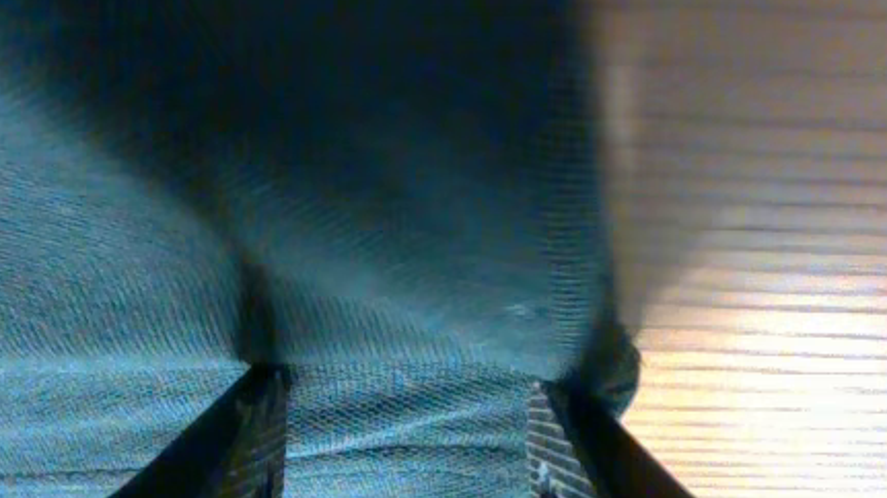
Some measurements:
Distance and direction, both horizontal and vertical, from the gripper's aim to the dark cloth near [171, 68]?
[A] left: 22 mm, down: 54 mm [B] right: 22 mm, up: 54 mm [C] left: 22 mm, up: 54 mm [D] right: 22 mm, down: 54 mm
C
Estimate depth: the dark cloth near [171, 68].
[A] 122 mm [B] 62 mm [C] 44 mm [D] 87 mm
B
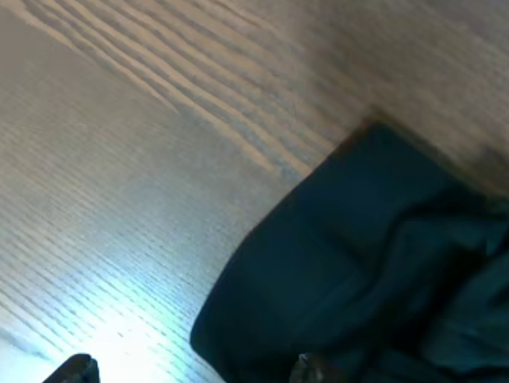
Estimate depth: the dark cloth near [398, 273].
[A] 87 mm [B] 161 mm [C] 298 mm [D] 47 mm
C
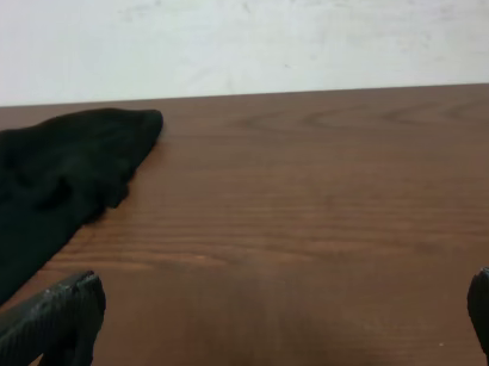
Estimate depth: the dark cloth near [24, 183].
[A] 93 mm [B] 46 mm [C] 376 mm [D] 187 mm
C
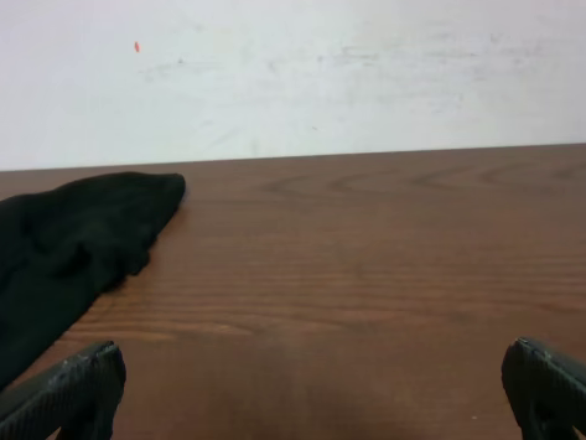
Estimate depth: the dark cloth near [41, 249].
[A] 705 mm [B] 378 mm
B
